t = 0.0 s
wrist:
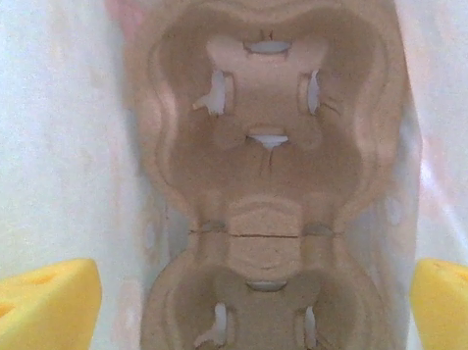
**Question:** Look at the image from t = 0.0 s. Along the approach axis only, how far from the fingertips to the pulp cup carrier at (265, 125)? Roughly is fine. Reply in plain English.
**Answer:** That'd be 10 cm.

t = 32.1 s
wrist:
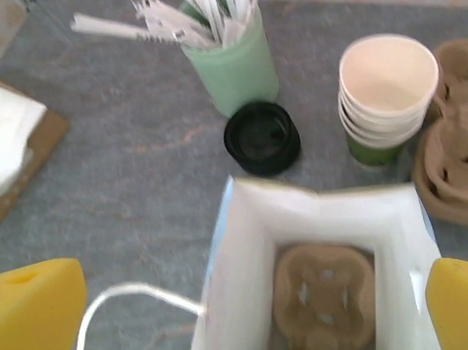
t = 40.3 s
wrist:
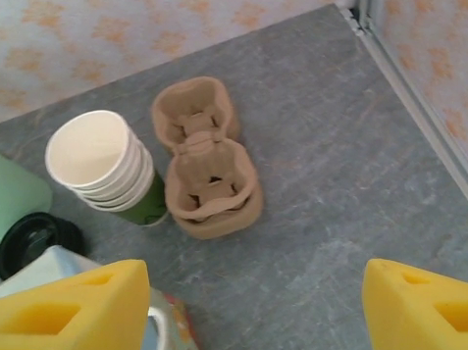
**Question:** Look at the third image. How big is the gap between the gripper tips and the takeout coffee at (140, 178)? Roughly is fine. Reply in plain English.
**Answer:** About 35 cm from the takeout coffee at (140, 178).

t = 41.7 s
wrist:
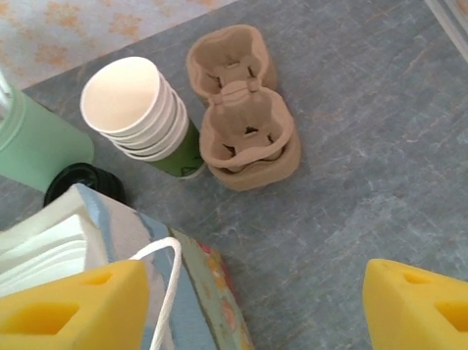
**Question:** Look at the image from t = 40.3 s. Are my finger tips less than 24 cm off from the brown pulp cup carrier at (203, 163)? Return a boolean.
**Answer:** False

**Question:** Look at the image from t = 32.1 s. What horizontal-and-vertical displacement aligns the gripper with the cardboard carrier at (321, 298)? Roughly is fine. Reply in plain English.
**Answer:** Needs 7 cm right and 28 cm down to point at the cardboard carrier at (321, 298).

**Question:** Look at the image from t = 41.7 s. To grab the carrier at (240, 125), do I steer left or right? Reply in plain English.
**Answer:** The carrier at (240, 125)? left.

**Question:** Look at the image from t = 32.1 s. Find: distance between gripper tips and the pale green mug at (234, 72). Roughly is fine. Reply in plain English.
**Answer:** Roughly 39 cm.

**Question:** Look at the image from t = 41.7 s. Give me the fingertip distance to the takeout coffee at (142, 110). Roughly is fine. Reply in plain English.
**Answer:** I'd put it at 32 cm.

